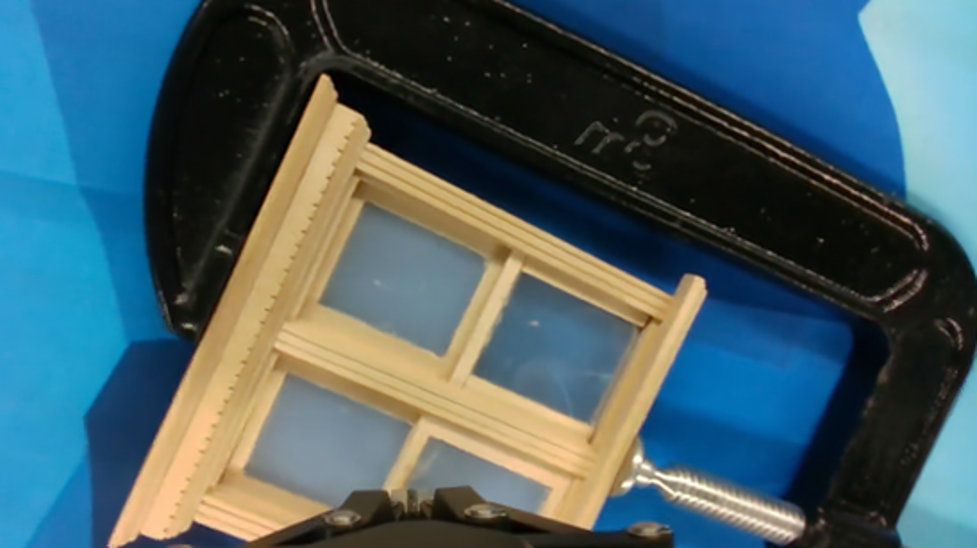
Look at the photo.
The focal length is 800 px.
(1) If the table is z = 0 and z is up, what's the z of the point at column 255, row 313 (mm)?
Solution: 19
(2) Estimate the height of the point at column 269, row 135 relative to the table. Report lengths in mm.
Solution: 15
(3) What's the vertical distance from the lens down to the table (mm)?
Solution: 277
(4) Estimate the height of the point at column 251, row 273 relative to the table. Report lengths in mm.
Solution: 21
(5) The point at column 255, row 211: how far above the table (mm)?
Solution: 20
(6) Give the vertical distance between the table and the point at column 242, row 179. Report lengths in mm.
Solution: 16
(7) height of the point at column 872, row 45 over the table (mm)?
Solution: 0
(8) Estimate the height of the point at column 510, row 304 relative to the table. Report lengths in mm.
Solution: 0
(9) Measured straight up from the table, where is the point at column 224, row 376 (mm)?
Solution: 20
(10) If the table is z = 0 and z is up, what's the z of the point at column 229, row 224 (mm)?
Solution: 19
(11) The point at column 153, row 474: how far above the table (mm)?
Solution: 20
